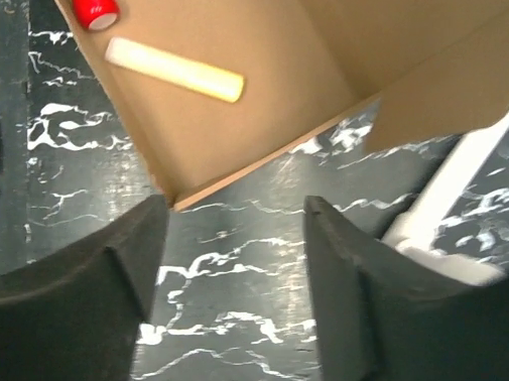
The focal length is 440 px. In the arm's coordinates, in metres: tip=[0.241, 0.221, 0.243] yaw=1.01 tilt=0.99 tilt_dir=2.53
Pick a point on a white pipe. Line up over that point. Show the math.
White pipe: pixel (413, 229)
Spot straight below the gripper: (225, 206)
Error right in the picture ≈ 0.153 m
Error up in the picture ≈ -0.021 m
Picture right, in the arm's axes = (cos(yaw), sin(yaw)) = (cos(1.01), sin(1.01)) = (0.532, 0.847)
Picture up, in the arm's axes = (-sin(yaw), cos(yaw)) = (-0.847, 0.532)
Move = error right · picture right + error up · picture up = 0.153 · (0.532, 0.847) + (-0.021) · (-0.847, 0.532) = (0.099, 0.118) m
New position = tip + move = (0.241, 0.221) + (0.099, 0.118) = (0.340, 0.339) m
Distance to move = √(0.099² + 0.118²) = 0.154 m
Lined up to begin with (within 0.02 m)? 0.154 ≥ 0.02, so no
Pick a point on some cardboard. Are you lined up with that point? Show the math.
Cardboard: pixel (357, 5)
Spot straight below the gripper: (225, 206)
Error right in the picture ≈ 0.090 m
Error up in the picture ≈ 0.135 m
Picture right, in the arm's axes = (cos(yaw), sin(yaw)) = (cos(1.01), sin(1.01)) = (0.532, 0.847)
Picture up, in the arm's axes = (-sin(yaw), cos(yaw)) = (-0.847, 0.532)
Move = error right · picture right + error up · picture up = 0.090 · (0.532, 0.847) + 0.135 · (-0.847, 0.532) = (-0.066, 0.148) m
New position = tip + move = (0.241, 0.221) + (-0.066, 0.148) = (0.175, 0.369) m
Distance to move = √((-0.066)² + 0.148²) = 0.162 m
Lined up (within 0.02 m)? 0.162 ≥ 0.02, so no
